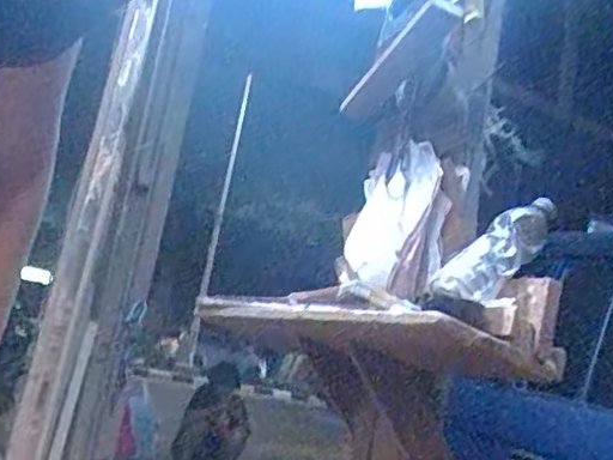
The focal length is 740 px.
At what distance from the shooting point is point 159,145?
73.41 inches

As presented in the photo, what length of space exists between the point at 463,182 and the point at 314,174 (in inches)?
15.88

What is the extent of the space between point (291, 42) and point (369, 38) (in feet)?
1.049

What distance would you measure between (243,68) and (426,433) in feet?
3.119

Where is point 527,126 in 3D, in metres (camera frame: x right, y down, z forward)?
(0.327, -0.153, 1.095)

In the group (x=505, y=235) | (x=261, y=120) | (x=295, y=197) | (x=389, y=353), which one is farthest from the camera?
(x=261, y=120)

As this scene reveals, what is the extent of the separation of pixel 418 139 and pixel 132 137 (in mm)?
951

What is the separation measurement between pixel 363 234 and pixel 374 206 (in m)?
0.046

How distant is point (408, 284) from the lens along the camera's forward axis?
1020 millimetres

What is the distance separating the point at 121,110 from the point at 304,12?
540 millimetres

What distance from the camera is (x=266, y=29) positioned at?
162.6cm

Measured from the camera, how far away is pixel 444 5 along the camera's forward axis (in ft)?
3.741

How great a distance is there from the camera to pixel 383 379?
1099 mm

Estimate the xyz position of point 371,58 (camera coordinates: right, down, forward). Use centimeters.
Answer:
(11.1, -29.2, 126.3)

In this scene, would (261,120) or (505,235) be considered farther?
(261,120)

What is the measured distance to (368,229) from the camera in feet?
3.770

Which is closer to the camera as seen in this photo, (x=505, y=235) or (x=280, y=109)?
(x=505, y=235)

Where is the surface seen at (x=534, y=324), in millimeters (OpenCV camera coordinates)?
(256, 106, 832)

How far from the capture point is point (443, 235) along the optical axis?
1002 millimetres

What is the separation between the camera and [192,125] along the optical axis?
1.784 m

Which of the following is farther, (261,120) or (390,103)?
(261,120)

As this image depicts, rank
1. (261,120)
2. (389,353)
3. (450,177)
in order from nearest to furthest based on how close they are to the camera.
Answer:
(450,177), (389,353), (261,120)

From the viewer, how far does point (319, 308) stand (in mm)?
985
